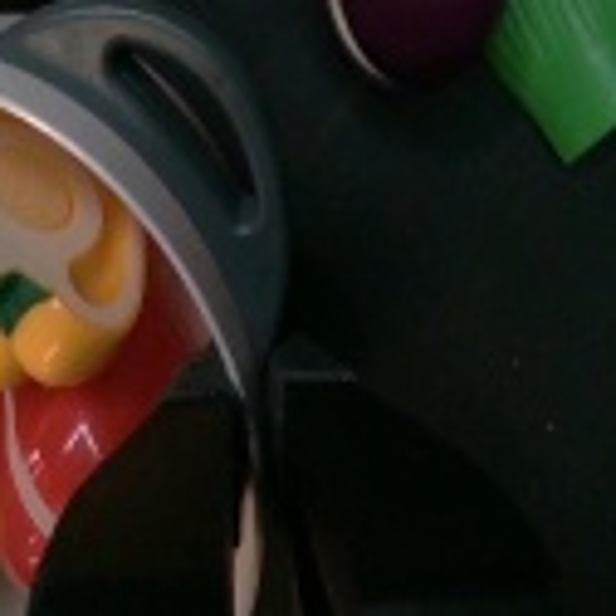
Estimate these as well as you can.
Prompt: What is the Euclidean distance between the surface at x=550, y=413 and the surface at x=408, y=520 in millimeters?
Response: about 117 mm

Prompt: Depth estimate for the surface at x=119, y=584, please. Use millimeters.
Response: about 73 mm

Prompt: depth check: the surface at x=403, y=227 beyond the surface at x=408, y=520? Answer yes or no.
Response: yes

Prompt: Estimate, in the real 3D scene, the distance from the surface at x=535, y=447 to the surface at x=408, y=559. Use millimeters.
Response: about 123 mm

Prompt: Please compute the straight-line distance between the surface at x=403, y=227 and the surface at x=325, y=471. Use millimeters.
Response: about 100 mm

